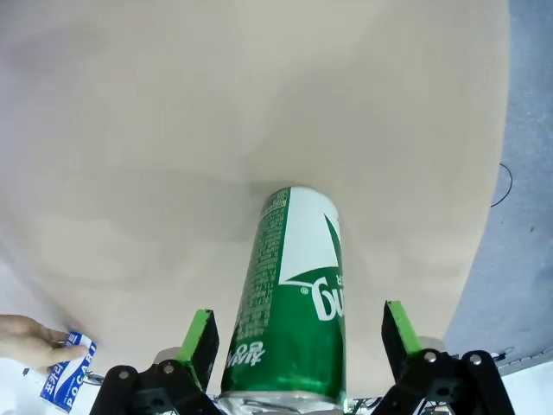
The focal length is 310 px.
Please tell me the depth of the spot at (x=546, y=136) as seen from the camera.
89.2 cm
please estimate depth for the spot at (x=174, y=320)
30.2 cm
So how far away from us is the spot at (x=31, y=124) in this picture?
17.1 cm
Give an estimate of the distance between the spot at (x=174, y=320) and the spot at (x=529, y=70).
125.7 cm
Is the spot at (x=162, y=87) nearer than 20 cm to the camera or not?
Yes
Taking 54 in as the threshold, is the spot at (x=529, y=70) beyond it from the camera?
No
